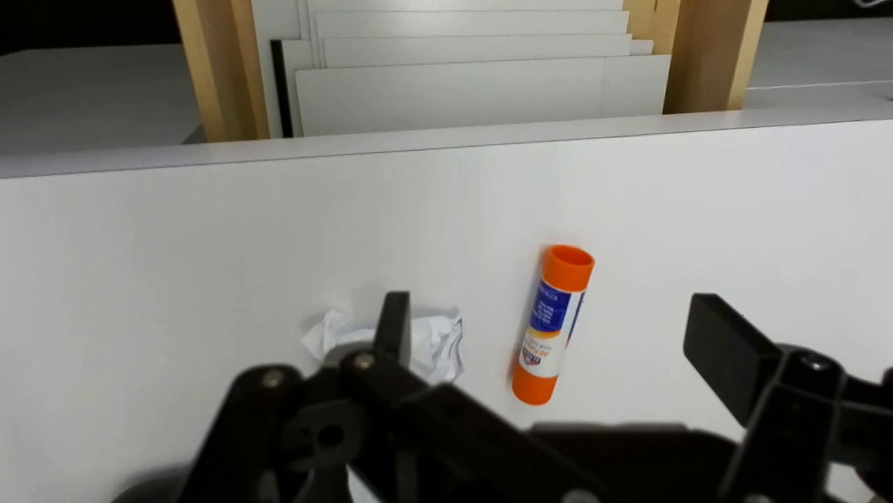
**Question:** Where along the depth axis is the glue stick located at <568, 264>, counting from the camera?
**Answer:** Approximately 28.2 cm.

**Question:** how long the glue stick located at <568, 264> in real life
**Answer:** 10.2 cm, roughly.

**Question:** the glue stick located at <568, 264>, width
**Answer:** roughly 2.5 cm

